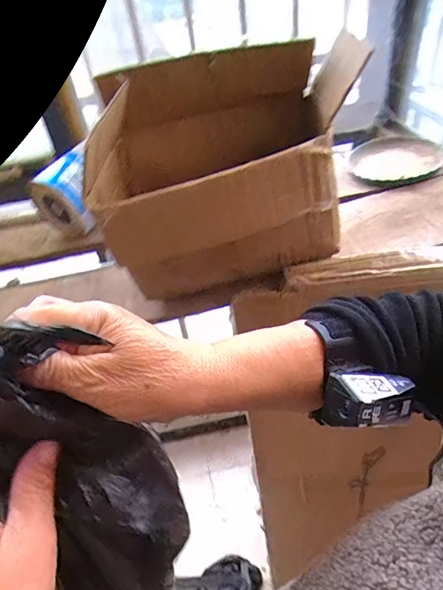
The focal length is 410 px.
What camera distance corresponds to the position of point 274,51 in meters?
0.500

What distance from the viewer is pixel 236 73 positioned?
1.720 feet

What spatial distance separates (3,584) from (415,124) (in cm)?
100.3

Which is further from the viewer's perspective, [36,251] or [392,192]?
[36,251]

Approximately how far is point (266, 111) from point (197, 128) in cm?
9.8

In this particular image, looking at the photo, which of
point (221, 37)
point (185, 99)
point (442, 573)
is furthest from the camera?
point (221, 37)

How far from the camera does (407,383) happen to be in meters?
0.284

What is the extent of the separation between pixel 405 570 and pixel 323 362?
123mm

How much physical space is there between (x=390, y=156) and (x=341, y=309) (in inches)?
21.26

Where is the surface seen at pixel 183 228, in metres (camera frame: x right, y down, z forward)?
(-0.044, -0.078, 0.485)

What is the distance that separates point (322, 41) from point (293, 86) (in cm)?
39.9

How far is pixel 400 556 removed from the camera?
216mm

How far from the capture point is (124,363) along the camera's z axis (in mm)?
235

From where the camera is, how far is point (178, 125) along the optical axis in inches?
22.44

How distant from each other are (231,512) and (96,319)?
129.1 cm

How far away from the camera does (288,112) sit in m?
0.585

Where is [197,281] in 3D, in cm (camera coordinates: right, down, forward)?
(-3.3, -1.8, 55.9)

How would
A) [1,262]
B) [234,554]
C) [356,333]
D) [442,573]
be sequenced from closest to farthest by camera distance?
[442,573]
[356,333]
[1,262]
[234,554]

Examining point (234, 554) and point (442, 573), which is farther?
point (234, 554)

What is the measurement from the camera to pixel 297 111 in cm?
59.0

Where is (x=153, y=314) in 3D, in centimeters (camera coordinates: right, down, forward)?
(-10.0, 2.8, 60.4)

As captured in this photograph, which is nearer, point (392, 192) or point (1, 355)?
point (1, 355)

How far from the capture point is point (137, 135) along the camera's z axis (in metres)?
0.558
